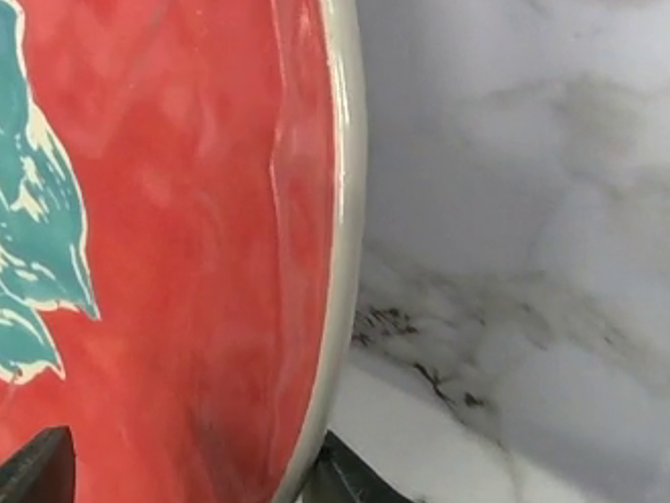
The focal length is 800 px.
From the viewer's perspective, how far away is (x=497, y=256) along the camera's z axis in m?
0.15

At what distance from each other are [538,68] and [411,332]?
2.11 inches

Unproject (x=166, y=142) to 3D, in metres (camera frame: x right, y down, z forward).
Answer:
(-0.031, -0.020, 0.146)

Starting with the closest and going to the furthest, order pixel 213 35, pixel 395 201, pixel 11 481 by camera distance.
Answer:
pixel 11 481 < pixel 213 35 < pixel 395 201

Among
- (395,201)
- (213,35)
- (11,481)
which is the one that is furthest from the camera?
(395,201)

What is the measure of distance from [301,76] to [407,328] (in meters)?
0.06

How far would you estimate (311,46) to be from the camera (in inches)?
4.54

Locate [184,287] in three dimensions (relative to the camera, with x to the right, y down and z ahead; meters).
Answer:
(-0.029, 0.007, 0.151)

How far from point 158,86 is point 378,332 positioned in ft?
0.21

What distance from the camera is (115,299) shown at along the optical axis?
0.17 metres

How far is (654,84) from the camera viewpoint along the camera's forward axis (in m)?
0.12

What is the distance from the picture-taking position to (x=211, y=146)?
0.14 meters

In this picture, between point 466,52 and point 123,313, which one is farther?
point 123,313

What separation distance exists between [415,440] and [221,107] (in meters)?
0.08

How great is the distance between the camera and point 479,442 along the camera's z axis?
16.0cm

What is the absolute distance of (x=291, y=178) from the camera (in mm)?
125

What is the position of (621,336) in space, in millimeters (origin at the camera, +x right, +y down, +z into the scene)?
(47, 14, 139)

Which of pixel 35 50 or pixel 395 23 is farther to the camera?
pixel 35 50

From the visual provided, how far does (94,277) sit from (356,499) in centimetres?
9.0

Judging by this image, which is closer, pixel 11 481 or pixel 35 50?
pixel 11 481

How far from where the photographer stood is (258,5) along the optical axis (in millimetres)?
123

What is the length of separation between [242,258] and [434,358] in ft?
0.15

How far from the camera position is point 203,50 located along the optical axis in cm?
13.4
